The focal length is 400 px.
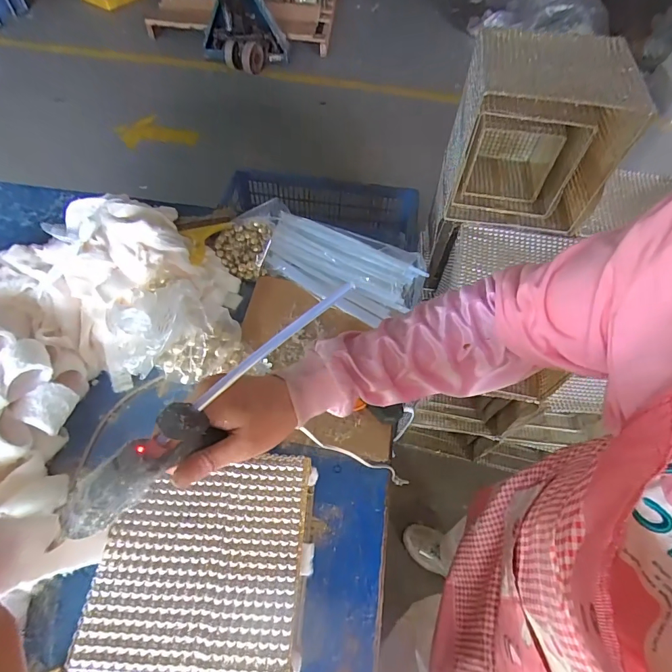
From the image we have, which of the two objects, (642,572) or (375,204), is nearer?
(642,572)

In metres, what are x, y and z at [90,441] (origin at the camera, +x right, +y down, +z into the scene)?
(-0.423, 0.181, 0.692)

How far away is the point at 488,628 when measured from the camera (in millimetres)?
608

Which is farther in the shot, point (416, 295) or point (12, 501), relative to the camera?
point (416, 295)

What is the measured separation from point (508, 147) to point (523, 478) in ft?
2.99

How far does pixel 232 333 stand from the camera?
0.75 meters

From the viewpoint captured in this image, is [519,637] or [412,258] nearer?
[519,637]

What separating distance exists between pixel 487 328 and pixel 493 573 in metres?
0.49

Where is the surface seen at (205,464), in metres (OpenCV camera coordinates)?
(-0.098, 0.097, 0.304)

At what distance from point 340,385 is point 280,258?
1.947 feet

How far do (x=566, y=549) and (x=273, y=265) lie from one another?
0.72 metres

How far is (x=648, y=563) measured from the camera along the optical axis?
9.43 inches

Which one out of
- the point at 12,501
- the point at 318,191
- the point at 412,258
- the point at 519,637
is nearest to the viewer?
the point at 519,637

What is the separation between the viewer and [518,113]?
31.85 inches

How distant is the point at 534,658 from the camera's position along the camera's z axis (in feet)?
1.47

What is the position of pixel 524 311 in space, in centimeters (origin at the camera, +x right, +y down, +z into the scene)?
(16.0, -2.1, 34.3)

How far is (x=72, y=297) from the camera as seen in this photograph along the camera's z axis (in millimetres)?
746

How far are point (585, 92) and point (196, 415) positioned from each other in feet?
3.03

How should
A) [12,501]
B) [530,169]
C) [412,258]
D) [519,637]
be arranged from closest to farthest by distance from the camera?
[519,637] < [12,501] < [412,258] < [530,169]

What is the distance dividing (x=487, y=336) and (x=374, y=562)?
401 mm

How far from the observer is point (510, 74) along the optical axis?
2.873 ft

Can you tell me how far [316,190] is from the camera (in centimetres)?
157.5

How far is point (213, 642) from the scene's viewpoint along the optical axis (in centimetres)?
37.5
